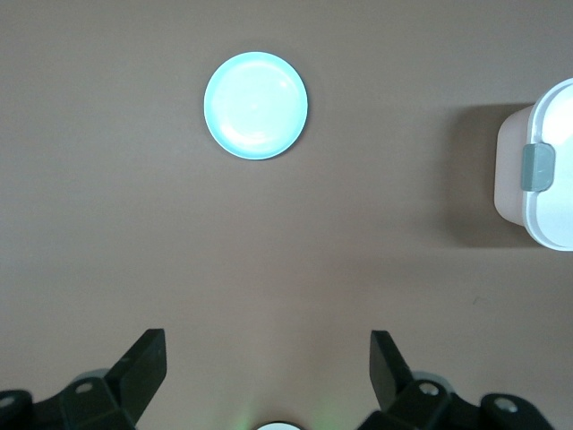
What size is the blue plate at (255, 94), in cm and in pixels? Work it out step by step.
True size ≈ 18.5 cm
Edge pixels: (256, 52), (256, 159)
Apparent size = 159 − 52 = 107 px
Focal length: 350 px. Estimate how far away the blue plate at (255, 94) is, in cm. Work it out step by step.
Depth = focal length × true size ÷ apparent size = 350 × 18.5 ÷ 107 = 60.5 cm
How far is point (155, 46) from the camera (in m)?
0.62
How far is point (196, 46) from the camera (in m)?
0.62
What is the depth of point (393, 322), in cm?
67.2
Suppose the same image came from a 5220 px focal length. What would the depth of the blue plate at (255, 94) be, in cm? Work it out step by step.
Depth = focal length × true size ÷ apparent size = 5220 × 18.5 ÷ 107 = 902.5 cm
